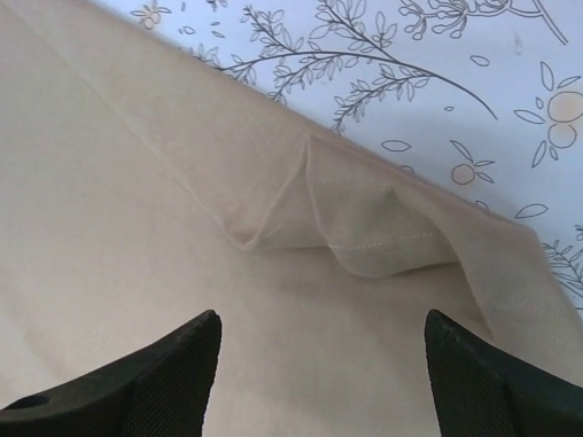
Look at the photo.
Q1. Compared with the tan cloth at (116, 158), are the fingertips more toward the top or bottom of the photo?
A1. bottom

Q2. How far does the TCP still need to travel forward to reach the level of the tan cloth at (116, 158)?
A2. 95mm

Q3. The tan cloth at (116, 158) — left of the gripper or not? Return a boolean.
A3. true

